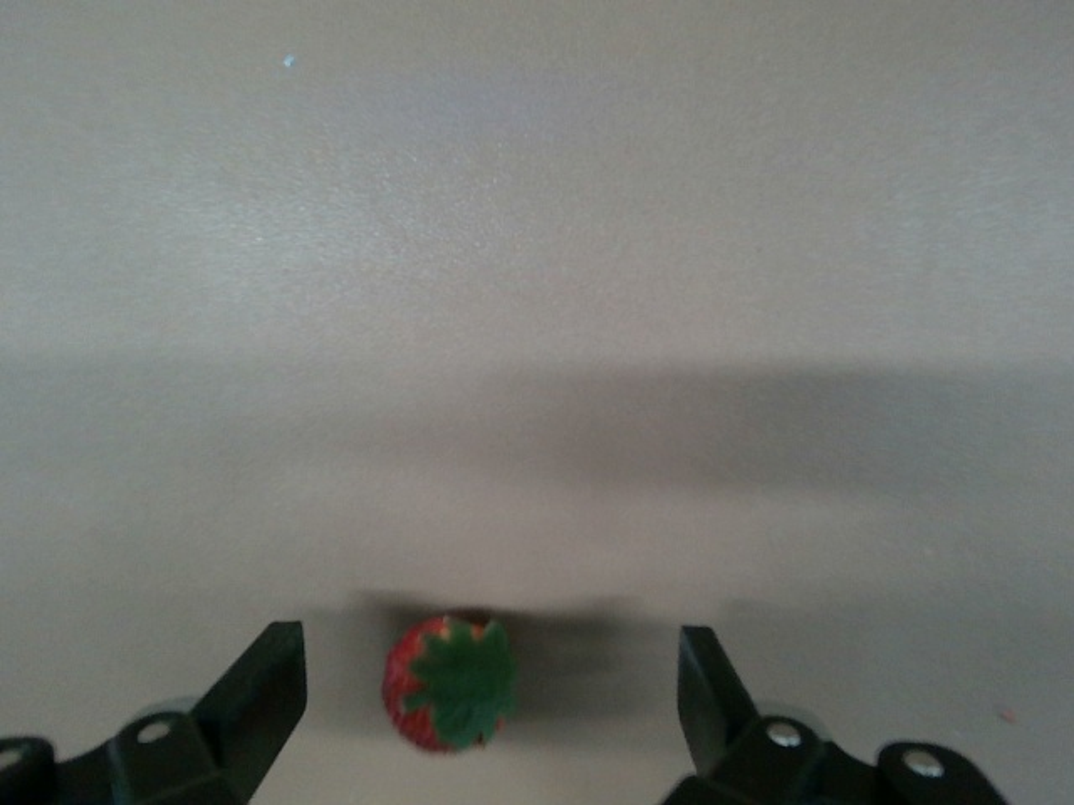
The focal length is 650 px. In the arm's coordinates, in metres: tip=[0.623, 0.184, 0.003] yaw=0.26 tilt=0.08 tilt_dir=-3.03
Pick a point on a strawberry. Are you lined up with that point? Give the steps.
Strawberry: at (448, 671)
Spot straight below the gripper: (498, 641)
Offset right in the image: about -0.011 m
Offset up in the image: about -0.003 m
Image right, in the arm's axes = (cos(yaw), sin(yaw)) = (cos(0.26), sin(0.26)) = (0.966, 0.257)
Image up, in the arm's axes = (-sin(yaw), cos(yaw)) = (-0.257, 0.966)
Move = offset right * image right + offset up * image up = -0.011 * (0.966, 0.257) + (-0.003) * (-0.257, 0.966) = (-0.010, -0.006) m
New position = tip + move = (0.623, 0.184) + (-0.010, -0.006) = (0.613, 0.178) m
Length of the move = sqrt((-0.010)^2 + (-0.006)^2) = 0.012 m
Lined up (within 0.02 m)? 0.012 < 0.02, so yes
